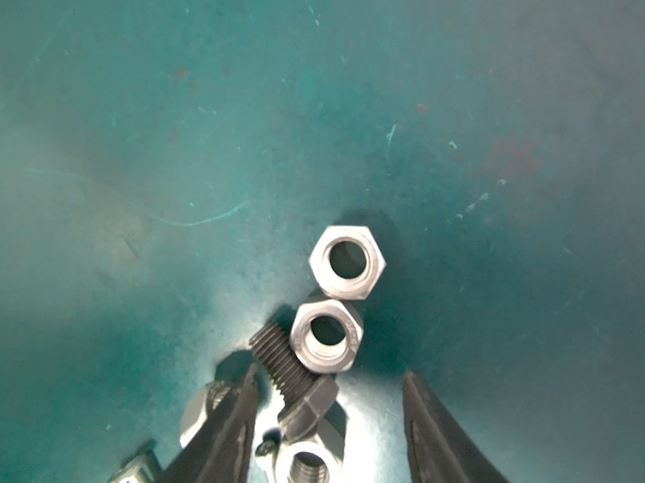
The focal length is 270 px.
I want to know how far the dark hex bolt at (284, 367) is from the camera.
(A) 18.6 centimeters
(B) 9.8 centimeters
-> B
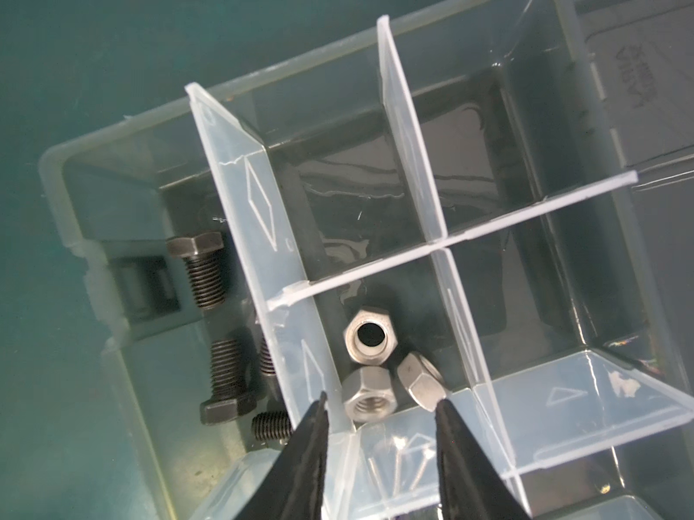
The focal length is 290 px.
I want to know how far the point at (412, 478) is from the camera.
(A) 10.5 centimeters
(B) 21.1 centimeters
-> A
